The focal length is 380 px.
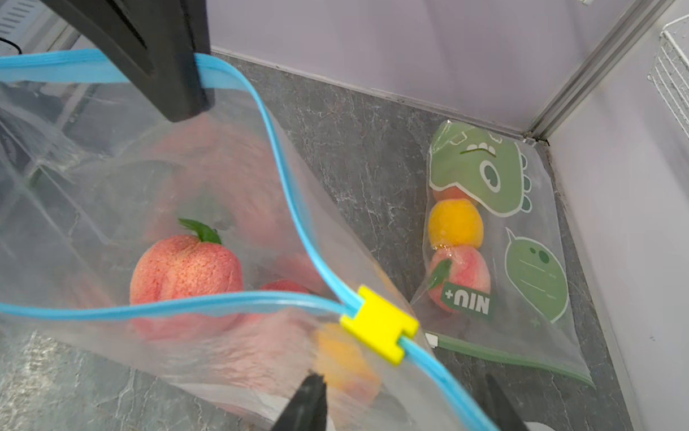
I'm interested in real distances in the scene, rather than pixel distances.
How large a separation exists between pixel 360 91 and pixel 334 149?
0.163m

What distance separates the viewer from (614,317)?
1.731ft

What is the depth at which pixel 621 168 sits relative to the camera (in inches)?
21.23

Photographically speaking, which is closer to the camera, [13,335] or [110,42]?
[110,42]

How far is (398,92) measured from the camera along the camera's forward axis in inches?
26.73

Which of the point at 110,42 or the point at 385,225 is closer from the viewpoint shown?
the point at 110,42

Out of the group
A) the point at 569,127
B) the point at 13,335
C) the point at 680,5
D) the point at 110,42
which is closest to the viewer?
the point at 110,42

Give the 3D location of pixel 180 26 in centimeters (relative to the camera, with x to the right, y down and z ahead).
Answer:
(-4.3, -4.7, 10.4)

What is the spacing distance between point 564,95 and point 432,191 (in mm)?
360

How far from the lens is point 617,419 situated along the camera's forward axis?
0.455 metres

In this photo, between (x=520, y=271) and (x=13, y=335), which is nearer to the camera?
(x=13, y=335)

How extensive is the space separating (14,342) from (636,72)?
0.807 metres

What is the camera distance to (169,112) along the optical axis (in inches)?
4.91

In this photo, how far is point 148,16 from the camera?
0.338 ft

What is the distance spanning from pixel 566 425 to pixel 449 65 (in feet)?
1.699

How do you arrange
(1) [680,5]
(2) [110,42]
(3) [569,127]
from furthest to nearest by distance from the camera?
(3) [569,127], (1) [680,5], (2) [110,42]

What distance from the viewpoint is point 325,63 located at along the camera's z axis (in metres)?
0.644

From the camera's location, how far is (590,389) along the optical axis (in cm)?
46.6

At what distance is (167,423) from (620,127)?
26.95 inches

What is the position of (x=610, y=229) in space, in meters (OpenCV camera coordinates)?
(0.418, 0.020, 0.549)

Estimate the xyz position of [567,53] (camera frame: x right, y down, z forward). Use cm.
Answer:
(38.4, -25.9, 58.9)

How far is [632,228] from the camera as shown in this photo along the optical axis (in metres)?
0.511

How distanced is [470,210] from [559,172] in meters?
0.323
